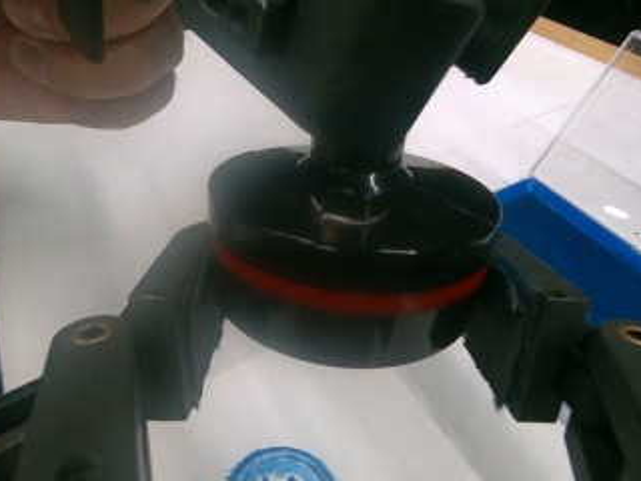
What's the depth of pixel column 197, row 289 in this frame?
A. 0.076 meters B. 0.034 meters C. 0.016 meters D. 0.007 meters
Answer: A.
Please report the distance between the lens and pixel column 487, row 135.
A. 0.312 meters B. 0.152 meters C. 0.036 meters D. 0.074 meters
Answer: A.
Estimate the distance between the camera and pixel column 19, row 251.
A. 0.219 meters B. 1.071 meters C. 0.371 meters D. 0.631 meters
Answer: A.
What's the camera depth reading for pixel column 361, row 297?
A. 0.144 meters B. 0.016 meters C. 0.034 meters D. 0.070 meters
Answer: D.
How far is pixel column 19, row 251 located from pixel column 487, row 135?
A. 0.444 meters B. 0.301 meters
Answer: B.
Checking: how far is pixel column 101, row 103 from my camera right now?
A. 0.258 meters B. 0.132 meters
Answer: B.
Find the distance between pixel column 281, row 447 and the camera.
A. 0.089 meters B. 0.291 meters C. 0.161 meters D. 0.526 meters
Answer: C.
